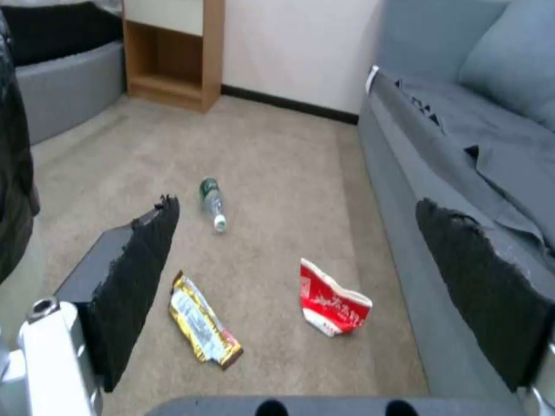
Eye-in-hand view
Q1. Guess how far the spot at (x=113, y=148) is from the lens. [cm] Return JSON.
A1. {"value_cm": 105.5}

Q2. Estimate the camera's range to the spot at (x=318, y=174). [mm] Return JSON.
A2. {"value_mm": 1172}

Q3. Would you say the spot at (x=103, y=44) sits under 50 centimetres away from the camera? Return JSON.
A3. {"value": false}

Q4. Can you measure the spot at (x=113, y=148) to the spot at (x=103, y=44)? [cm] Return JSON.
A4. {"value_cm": 49.9}

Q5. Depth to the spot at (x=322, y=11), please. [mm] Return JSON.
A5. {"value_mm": 1523}

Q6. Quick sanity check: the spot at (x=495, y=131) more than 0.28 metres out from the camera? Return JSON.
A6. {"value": true}

